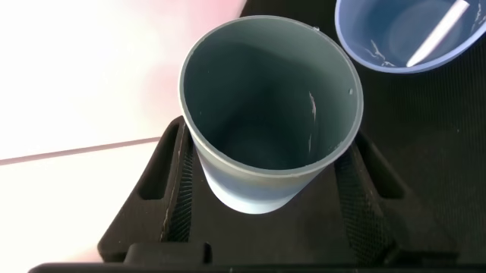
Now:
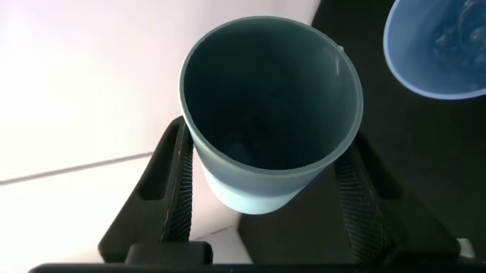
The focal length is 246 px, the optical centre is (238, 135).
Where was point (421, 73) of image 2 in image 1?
[363, 55]
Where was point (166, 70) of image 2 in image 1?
[60, 38]
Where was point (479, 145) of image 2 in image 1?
[395, 132]
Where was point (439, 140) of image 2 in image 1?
[362, 130]
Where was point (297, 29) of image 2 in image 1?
moved
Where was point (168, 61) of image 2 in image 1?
[63, 25]
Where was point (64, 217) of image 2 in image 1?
out of view
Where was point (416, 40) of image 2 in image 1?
[354, 26]
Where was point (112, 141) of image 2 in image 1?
out of view
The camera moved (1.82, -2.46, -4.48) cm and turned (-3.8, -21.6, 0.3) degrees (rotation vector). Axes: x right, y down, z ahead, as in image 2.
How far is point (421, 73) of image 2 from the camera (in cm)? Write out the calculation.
In image 1: (363, 55)
Lens distortion: small
Corrected for the turn = (363, 55) rotated by (3.8, 21.6, -0.3) degrees = (523, 3)
Shift in x = 523 - 421 = 102 px
Pixels from centre = 523 - 238 = 285 px
Depth = (focal length * move right - pixels from centre * move ahead) / shift = (246 * 1.82 - 285 * (-4.48)) / 102 = (447.72 - (-1276.8)) / 102 = 1724.52 / 102 = 16.9 cm
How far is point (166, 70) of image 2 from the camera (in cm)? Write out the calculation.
In image 1: (60, 38)
Lens distortion: small
Corrected for the turn = (60, 38) rotated by (3.8, 21.6, -0.3) degrees = (172, 37)
Shift in y = 37 - 70 = -33 px
Pixels from centre = 37 - 135 = -98 px
Depth = (focal length * move down - pixels from centre * move ahead) / shift = (246 * (-2.46) - (-98) * (-4.48)) / (-33) = (-605.16 - 439.04) / (-33) = -1044.2 / (-33) = 31.6 cm
